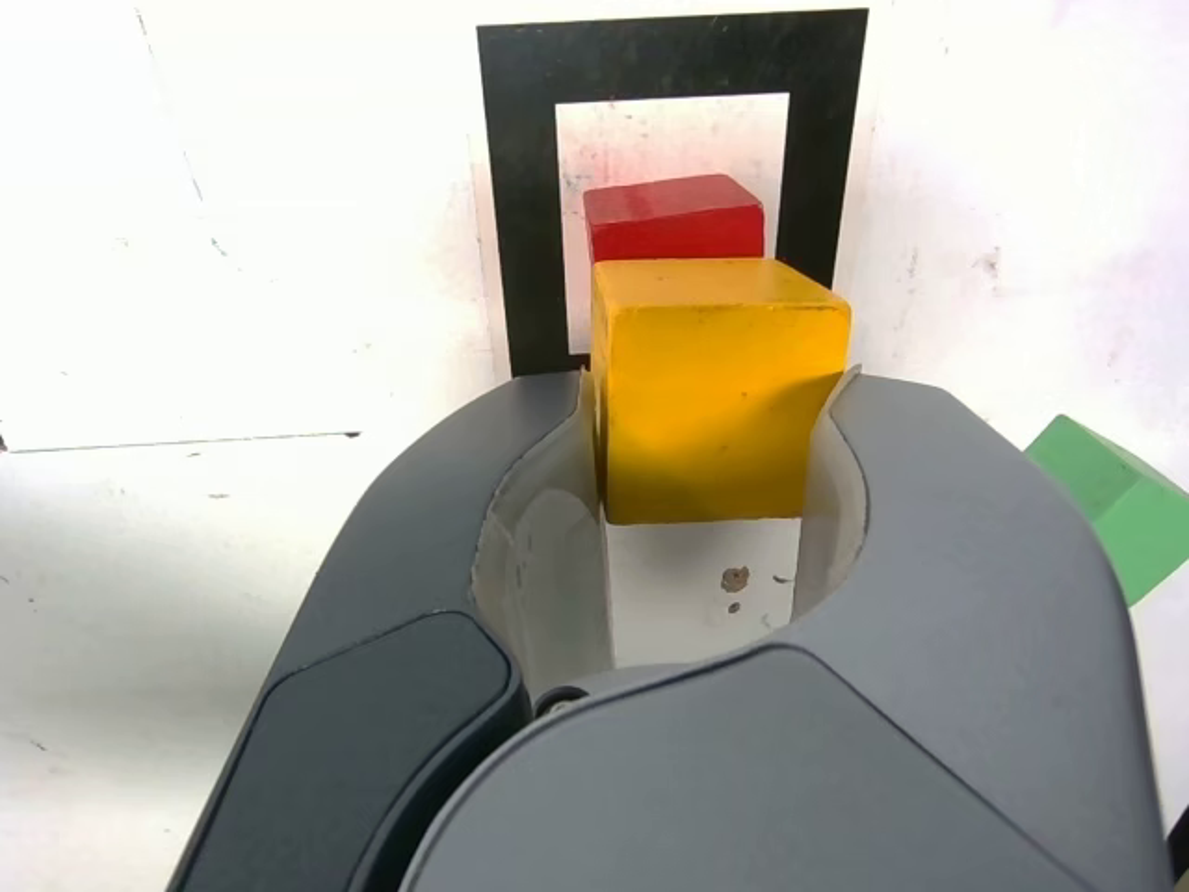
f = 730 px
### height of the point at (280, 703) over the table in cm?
15.7

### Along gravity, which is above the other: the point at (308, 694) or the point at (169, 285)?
point at (308, 694)

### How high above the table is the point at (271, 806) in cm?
16.7

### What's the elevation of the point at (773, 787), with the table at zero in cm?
17.3

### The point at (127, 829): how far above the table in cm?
0.0

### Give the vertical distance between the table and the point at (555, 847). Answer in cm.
17.5

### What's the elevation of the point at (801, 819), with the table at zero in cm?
17.6

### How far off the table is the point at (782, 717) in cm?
16.8

